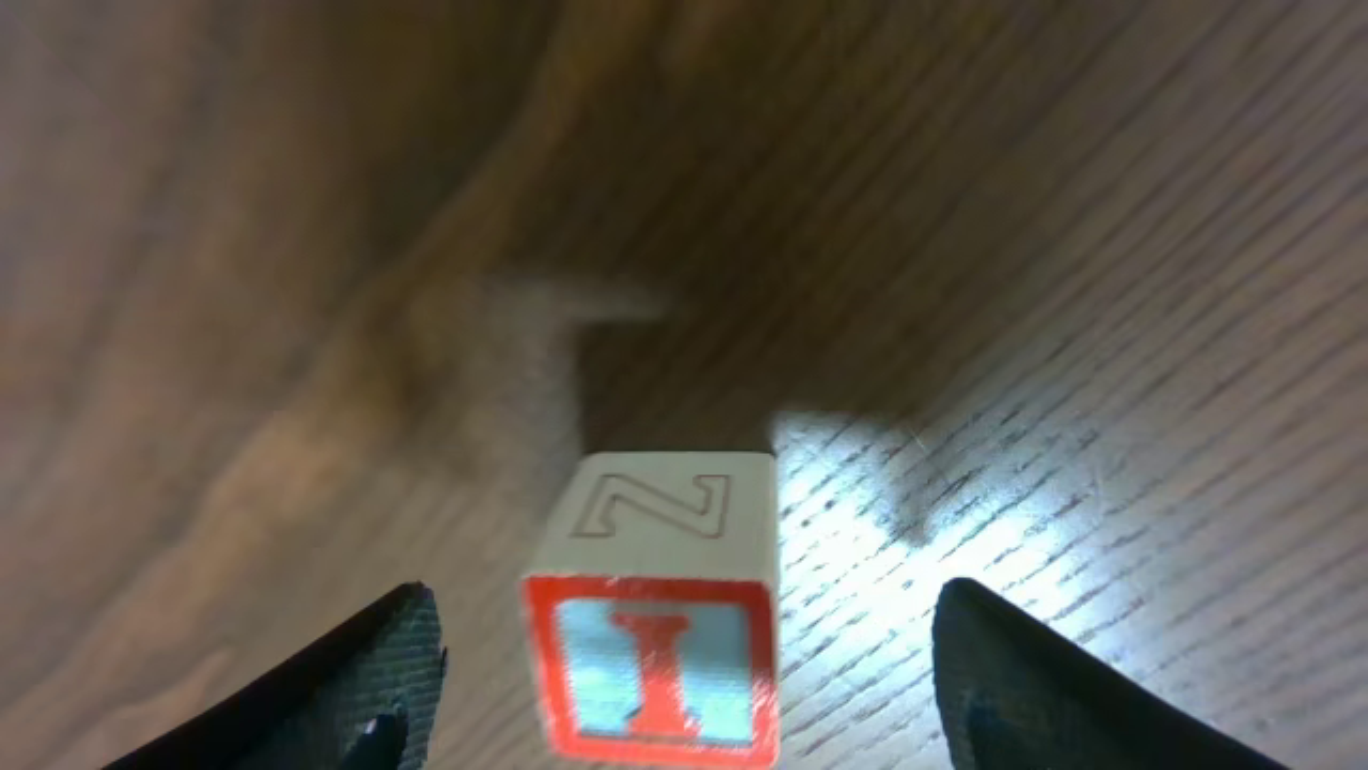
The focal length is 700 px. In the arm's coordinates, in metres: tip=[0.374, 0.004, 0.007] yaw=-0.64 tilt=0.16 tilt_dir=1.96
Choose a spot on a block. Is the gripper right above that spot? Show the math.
Block: pixel (653, 576)
Where the gripper would land: (676, 636)
Gap right in the picture ≈ -0.001 m
Gap up in the picture ≈ 0.018 m
Picture right, in the arm's axes = (cos(yaw), sin(yaw)) = (cos(-0.64), sin(-0.64)) = (0.802, -0.597)
Picture up, in the arm's axes = (-sin(yaw), cos(yaw)) = (0.597, 0.802)
Move = gap right * picture right + gap up * picture up = -0.001 * (0.802, -0.597) + 0.018 * (0.597, 0.802) = (0.010, 0.015) m
Goal = tip + move = (0.374, 0.004) + (0.010, 0.015) = (0.384, 0.019) m
Length of the move = sqrt(0.010^2 + 0.015^2) = 0.018 m
Lined up (within 0.02 m)? 0.018 < 0.02, so yes
